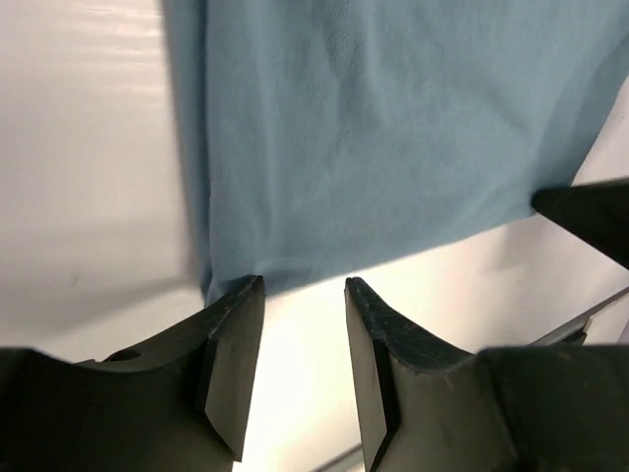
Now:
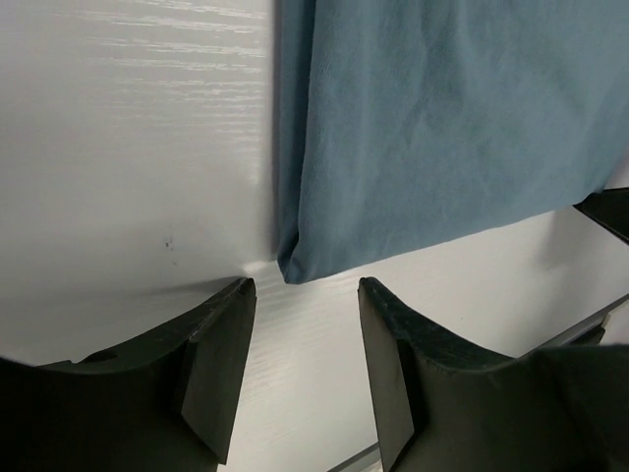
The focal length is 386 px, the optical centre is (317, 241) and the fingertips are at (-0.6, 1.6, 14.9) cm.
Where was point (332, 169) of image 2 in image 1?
[239, 204]
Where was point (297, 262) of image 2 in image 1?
[214, 292]
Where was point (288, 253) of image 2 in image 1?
[207, 283]
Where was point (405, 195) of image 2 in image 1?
[332, 221]
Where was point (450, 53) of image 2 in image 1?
[365, 83]
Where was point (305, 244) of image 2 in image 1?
[219, 276]
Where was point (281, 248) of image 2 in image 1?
[202, 276]
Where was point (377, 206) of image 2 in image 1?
[301, 233]
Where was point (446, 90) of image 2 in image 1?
[366, 119]
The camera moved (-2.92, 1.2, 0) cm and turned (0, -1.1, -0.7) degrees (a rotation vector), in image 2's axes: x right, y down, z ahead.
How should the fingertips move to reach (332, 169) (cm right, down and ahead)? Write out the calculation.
Match in image 1: (239, 204)
Lens distortion: small
With the camera's turn undone = (239, 204) rotated by (0, 1.1, 0.7) degrees = (247, 203)
Disparity in x = 247 - 332 = -85 px
Pixels from centre = 247 - 317 = -70 px
Depth = (focal length * move right - pixels from centre * move ahead) / disparity = (386 * (-2.92) - (-70) * 0) / (-85) = (-1127.12 - 0) / (-85) = -1127.12 / (-85) = 13.3 cm
Right of the camera = (x - centre x) * depth / focal length = (332 - 317) * 13.3 / 386 = 0.5 cm
Down from the camera = (y - centre y) * depth / focal length = (169 - 241) * 13.3 / 386 = -2.5 cm
From the fingertips = (right, down, depth) - fingertips = (0.5, -2.5, 13.3) - (-0.6, 1.6, 14.9) = (1.1, -4.1, -1.6) cm
Between the fingers? no
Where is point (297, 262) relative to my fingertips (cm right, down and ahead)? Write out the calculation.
Match in image 1: (214, 292)
Lens distortion: small
With the camera's turn undone = (214, 292) rotated by (0, 1.1, 0.7) degrees = (221, 291)
Disparity in x = 221 - 297 = -76 px
Pixels from centre = 221 - 317 = -96 px
Depth = (focal length * move right - pixels from centre * move ahead) / disparity = (386 * (-2.92) - (-96) * 0) / (-76) = (-1127.12 - 0) / (-76) = -1127.12 / (-76) = 14.8 cm
Right of the camera = (x - centre x) * depth / focal length = (297 - 317) * 14.8 / 386 = -0.8 cm
Down from the camera = (y - centre y) * depth / focal length = (262 - 241) * 14.8 / 386 = 0.8 cm
From the fingertips = (right, down, depth) - fingertips = (-0.8, 0.8, 14.8) - (-0.6, 1.6, 14.9) = (-0.2, -0.8, -0.1) cm
Between the fingers? maybe
